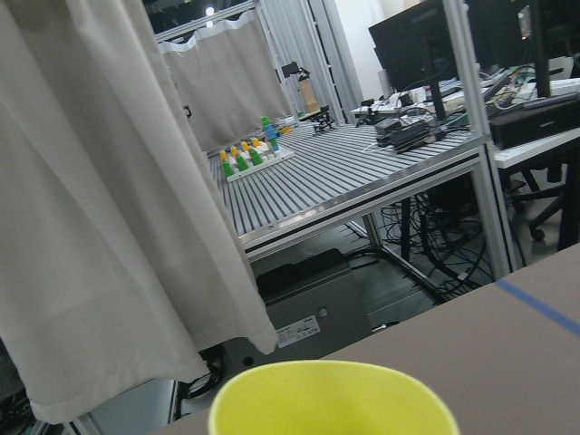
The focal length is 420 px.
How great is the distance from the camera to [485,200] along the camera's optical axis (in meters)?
1.05

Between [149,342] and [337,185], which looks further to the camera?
[337,185]

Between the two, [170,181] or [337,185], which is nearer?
[170,181]

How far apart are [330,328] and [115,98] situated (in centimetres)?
87.5

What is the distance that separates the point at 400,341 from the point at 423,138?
87.0 cm

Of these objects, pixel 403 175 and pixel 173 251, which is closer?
pixel 173 251

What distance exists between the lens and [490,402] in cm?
28.7

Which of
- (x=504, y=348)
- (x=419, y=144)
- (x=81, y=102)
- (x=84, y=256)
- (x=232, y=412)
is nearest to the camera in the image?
(x=232, y=412)

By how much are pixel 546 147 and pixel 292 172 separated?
2.415ft

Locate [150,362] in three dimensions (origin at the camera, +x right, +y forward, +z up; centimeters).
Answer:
(-31.8, 96.0, -32.8)

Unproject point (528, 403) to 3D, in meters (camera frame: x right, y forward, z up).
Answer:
(0.157, 0.275, -0.121)

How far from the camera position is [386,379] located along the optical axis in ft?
0.53

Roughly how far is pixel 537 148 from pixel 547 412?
99.1cm

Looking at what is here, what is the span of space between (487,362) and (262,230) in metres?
0.69

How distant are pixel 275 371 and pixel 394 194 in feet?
2.88

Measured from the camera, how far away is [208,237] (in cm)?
83.9

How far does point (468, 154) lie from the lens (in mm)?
1013

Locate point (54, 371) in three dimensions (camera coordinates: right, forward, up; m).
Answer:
(-0.508, 0.906, -0.328)

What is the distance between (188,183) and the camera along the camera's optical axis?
2.662 ft

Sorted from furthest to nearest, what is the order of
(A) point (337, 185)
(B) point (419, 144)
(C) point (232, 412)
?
(B) point (419, 144) → (A) point (337, 185) → (C) point (232, 412)

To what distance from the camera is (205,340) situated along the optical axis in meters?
0.99

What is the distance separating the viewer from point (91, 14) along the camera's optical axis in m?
0.75

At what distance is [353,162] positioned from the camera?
122.5 cm
